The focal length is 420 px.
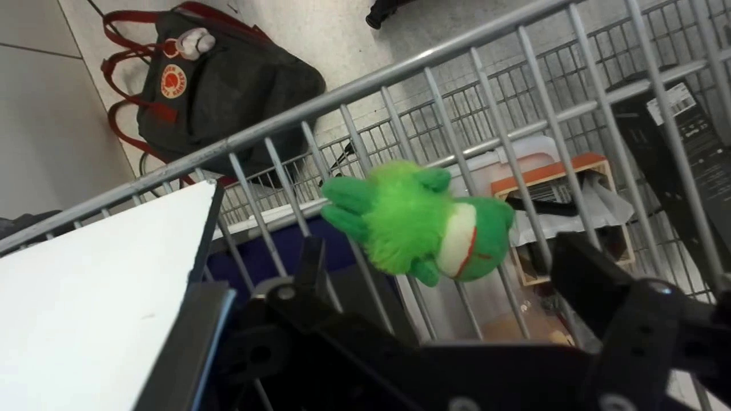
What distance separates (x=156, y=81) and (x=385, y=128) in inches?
20.01

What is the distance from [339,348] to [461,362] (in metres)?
0.026

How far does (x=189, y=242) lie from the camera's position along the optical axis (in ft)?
0.661

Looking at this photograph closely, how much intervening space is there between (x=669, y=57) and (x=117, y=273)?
0.904m

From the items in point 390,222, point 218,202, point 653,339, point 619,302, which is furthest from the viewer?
point 218,202

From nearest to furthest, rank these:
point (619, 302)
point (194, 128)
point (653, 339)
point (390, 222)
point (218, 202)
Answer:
point (653, 339) < point (619, 302) < point (390, 222) < point (218, 202) < point (194, 128)

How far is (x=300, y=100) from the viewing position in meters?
0.908

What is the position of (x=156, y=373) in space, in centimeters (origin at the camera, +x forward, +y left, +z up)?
(8.7, 4.3, -3.4)

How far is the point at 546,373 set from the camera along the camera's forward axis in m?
0.088

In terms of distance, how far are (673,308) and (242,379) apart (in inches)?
4.47

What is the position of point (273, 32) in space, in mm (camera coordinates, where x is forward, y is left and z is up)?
(957, 213, 399)

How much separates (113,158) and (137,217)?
0.951m

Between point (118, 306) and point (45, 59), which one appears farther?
point (45, 59)

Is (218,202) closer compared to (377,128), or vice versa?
(218,202)

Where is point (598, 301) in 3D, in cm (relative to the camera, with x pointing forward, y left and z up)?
(13.4, -7.4, -3.0)

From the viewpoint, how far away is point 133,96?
1.010 meters

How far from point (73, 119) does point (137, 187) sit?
3.043 ft

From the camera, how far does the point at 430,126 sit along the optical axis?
88.8 centimetres

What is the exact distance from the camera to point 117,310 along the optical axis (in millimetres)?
191

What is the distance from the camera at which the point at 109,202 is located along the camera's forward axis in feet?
0.795

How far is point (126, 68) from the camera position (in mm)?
1032

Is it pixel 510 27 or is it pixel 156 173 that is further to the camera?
pixel 156 173

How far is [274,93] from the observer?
0.882 metres
